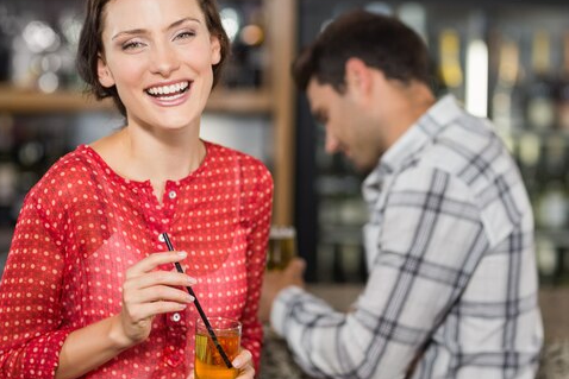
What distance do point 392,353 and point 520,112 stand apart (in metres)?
2.68

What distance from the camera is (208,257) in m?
1.24

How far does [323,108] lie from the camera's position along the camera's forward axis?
1.93m

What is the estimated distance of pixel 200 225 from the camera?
4.07ft

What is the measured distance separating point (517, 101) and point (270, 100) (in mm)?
1106

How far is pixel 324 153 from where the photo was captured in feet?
12.8

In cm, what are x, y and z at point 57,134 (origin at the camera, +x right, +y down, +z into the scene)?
(-96, -23, 408)

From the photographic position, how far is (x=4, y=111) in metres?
3.91

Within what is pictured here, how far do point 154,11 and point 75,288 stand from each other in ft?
1.15

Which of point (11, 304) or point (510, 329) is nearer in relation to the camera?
point (11, 304)

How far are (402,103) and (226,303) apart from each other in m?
0.73

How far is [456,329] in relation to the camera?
165cm

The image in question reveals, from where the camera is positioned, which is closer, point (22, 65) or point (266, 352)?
point (266, 352)

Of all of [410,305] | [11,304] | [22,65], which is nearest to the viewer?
[11,304]

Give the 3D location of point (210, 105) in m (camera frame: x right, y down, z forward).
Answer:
(-0.29, -0.33, 3.80)

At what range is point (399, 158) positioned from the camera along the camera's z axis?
173 cm

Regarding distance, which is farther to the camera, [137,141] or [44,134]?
[44,134]

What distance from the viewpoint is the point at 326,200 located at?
13.0ft

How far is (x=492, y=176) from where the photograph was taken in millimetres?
1637

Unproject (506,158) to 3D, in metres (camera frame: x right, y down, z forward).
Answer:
(0.39, -0.05, 1.69)

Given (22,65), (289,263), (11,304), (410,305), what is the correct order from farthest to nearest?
(22,65), (289,263), (410,305), (11,304)

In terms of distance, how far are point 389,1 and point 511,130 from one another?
760 millimetres

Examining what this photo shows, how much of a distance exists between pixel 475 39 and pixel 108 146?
294 cm
